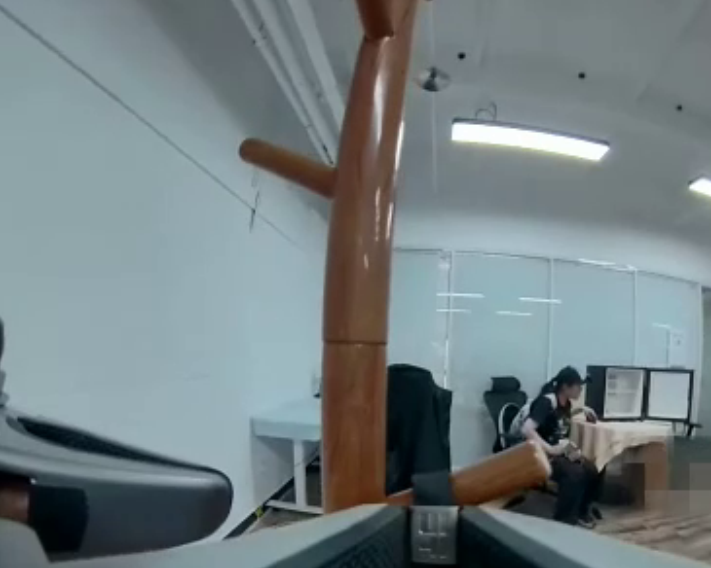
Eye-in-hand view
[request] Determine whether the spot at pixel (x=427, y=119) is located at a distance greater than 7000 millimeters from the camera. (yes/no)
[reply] No.
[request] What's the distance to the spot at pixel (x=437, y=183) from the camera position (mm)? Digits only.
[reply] 3223
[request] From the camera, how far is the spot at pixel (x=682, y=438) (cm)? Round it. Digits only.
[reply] 149
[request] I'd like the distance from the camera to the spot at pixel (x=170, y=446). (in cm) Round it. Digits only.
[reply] 123
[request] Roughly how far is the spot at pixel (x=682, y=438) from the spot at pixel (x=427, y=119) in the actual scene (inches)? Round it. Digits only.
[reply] 165
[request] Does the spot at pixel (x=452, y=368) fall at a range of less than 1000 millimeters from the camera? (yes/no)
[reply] No.
